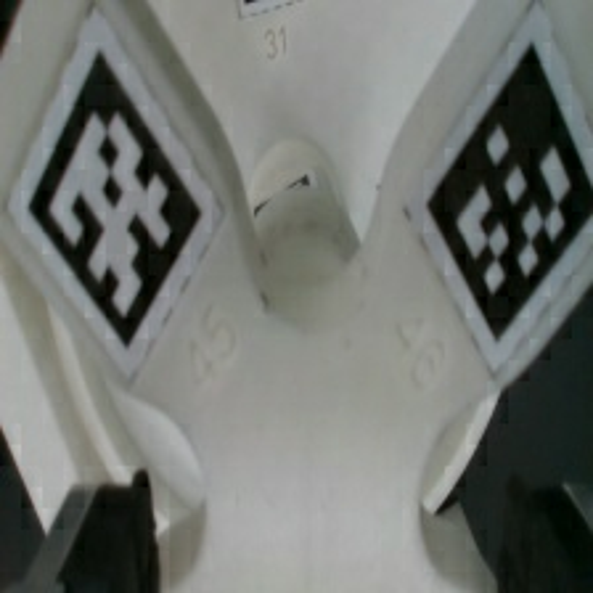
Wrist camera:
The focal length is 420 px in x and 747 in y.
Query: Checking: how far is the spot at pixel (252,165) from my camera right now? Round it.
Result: 17 centimeters.
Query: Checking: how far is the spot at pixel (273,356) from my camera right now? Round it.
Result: 7 centimeters.
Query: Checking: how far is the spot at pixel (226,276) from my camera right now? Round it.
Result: 7 centimeters.
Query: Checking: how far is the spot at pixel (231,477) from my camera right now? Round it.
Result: 8 centimeters.
